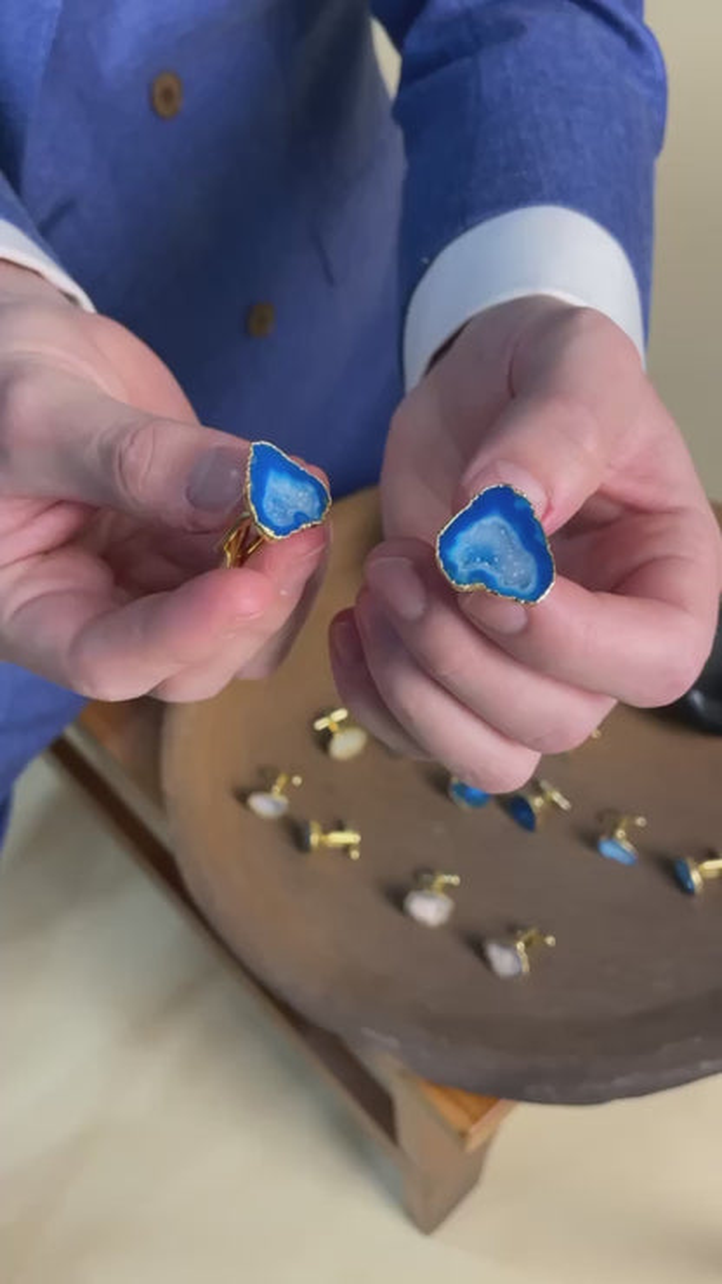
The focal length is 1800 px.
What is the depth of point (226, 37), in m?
0.59
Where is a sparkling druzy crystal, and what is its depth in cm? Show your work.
Position in the image: (497, 547)
Edge pixels: (453, 517), (551, 587)
Apparent size = √((551 - 453)² + (587 - 517)²) = 120 px
Physical size ≈ 2.9 cm
Distance from the camera = focal length × physical size / apparent size = 1800 × 2.9 / 120 = 43.5 cm
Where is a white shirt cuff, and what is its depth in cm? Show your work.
Position in the image: (518, 275)
Edge pixels: (410, 304), (625, 254)
Apparent size = √((625 - 410)² + (304 - 254)²) = 221 px
Physical size ≈ 6.6 cm
Distance from the camera = focal length × physical size / apparent size = 1800 × 6.6 / 221 = 53.8 cm
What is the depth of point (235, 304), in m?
0.66
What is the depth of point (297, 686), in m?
0.67
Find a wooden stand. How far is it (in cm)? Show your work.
Position in the image: (358, 1076)
Edge pixels: (77, 727), (467, 1191)
Apparent size = √((467 - 77)² + (1191 - 727)²) = 606 px
Physical size ≈ 24.2 cm
Distance from the camera = focal length × physical size / apparent size = 1800 × 24.2 / 606 = 71.9 cm
